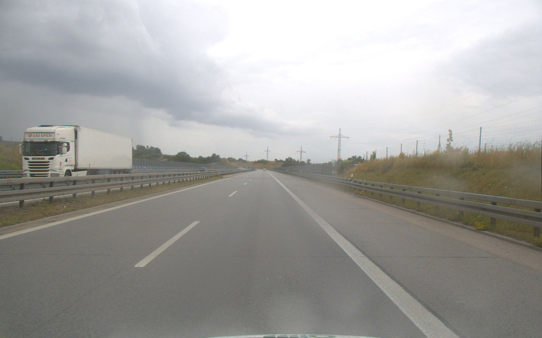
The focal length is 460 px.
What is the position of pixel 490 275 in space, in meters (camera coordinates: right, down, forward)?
(3.20, 1.55, 6.78)

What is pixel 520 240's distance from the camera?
33.9 ft

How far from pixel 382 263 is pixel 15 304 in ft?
17.0

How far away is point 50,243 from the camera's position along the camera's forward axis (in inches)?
360

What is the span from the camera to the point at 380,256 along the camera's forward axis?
26.4 ft

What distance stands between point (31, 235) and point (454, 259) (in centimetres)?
881

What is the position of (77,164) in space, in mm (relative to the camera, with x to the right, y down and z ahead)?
(-13846, -91, 31834)

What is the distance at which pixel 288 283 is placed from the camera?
20.2ft

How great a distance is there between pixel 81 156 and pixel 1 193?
68.9 feet

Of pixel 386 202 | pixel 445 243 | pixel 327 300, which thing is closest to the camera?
pixel 327 300

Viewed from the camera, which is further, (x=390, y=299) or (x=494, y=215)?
(x=494, y=215)

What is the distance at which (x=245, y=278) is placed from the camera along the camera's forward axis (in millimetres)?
6396

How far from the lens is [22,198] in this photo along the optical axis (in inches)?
536

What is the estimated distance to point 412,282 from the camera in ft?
20.5

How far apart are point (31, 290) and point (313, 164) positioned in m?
68.1

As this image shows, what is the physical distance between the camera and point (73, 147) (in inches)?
1215

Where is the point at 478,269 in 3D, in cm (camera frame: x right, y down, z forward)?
(314, 152, 704)

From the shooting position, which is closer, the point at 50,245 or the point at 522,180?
the point at 50,245

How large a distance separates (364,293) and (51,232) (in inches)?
319

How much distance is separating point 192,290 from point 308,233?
5322 mm

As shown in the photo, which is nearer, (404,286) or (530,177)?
(404,286)

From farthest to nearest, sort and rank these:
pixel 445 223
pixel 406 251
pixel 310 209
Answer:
pixel 310 209 > pixel 445 223 > pixel 406 251

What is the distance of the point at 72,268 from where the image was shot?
22.8 feet
